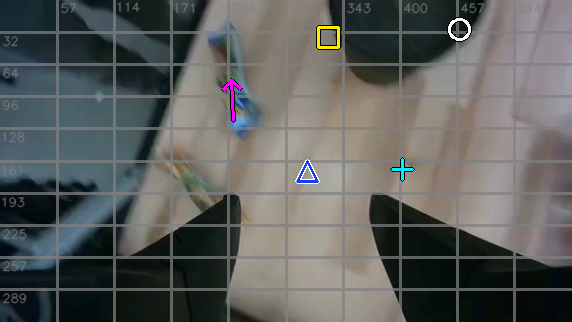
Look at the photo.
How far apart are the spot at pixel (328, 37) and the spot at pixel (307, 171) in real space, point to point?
My estimate is 154 mm.

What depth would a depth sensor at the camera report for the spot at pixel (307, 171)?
About 316 mm.

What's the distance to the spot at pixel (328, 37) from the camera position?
Estimated at 330 mm.

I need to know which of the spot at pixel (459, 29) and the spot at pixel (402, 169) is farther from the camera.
I think the spot at pixel (402, 169).

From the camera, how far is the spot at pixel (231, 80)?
Roughly 320 mm from the viewpoint.

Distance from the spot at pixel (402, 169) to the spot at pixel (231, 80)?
It's about 205 mm.

